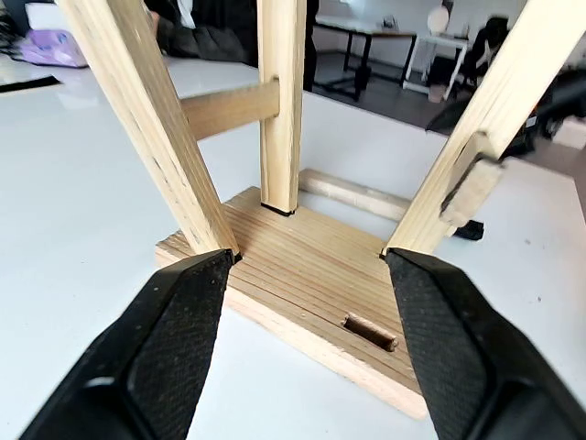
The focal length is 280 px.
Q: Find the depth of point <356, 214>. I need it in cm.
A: Estimated at 35.9 centimeters.
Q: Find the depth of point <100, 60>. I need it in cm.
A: About 12.4 centimeters.
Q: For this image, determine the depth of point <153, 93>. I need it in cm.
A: Close to 13.4 centimeters.
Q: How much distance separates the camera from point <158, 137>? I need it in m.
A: About 0.149 meters from the camera.
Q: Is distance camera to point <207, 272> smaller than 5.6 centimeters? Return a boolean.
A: false
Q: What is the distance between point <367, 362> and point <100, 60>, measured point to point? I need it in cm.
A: Roughly 21.6 centimeters in a straight line.
